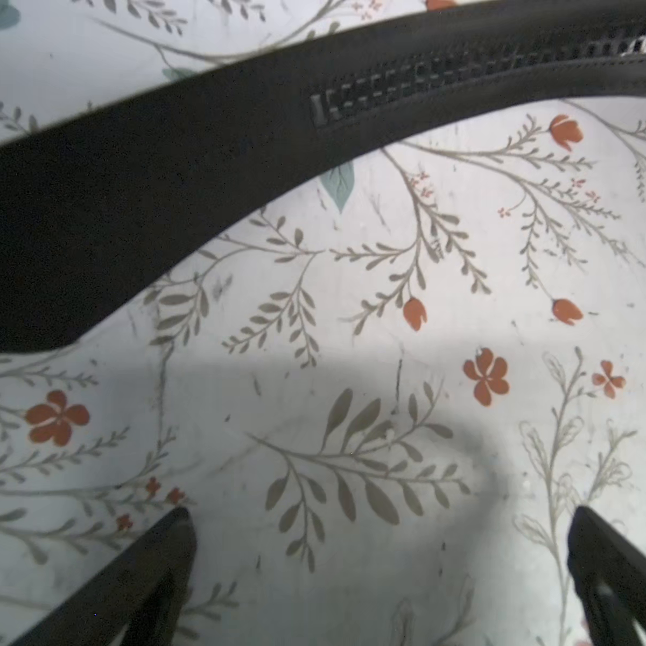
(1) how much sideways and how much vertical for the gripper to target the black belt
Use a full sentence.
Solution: Getting the TCP in line with the black belt takes 9.6 centimeters left and 6.3 centimeters up.
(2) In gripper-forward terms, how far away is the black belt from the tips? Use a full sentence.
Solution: Along the gripper's pointing direction, the black belt lies ahead of the fingertips by 3.7 centimeters.
